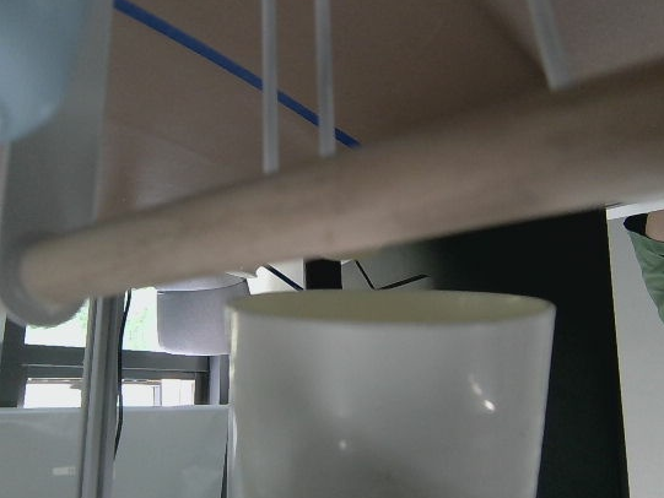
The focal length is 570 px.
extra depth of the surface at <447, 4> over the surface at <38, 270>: 18.8 cm
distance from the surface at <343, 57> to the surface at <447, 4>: 7.0 cm
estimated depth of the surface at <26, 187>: 11.0 cm
